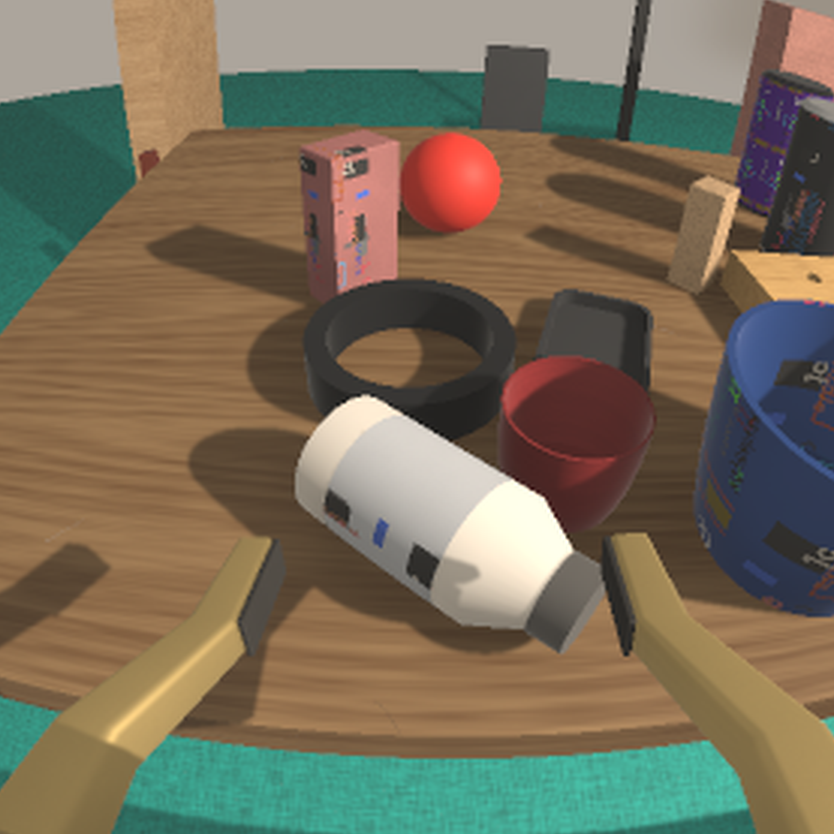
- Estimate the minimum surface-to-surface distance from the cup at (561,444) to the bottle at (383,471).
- approx. 0.3 inches
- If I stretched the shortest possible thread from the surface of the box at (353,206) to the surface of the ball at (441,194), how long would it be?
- approx. 1.8 inches
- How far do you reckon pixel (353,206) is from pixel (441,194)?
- approx. 3.4 inches
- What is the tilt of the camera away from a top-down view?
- approx. 47 deg
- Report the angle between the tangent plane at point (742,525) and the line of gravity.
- approx. 9 deg
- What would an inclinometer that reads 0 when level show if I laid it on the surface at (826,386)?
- approx. 82 deg
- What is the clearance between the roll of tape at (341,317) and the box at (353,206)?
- approx. 0.5 inches
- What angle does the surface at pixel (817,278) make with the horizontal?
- approx. 1 deg
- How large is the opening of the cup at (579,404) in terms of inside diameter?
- approx. 2.1 inches
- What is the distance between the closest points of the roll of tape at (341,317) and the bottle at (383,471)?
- approx. 0.4 inches
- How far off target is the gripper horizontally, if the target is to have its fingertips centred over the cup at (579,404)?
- approx. 3.7 inches
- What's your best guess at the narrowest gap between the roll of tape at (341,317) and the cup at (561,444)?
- approx. 0.7 inches
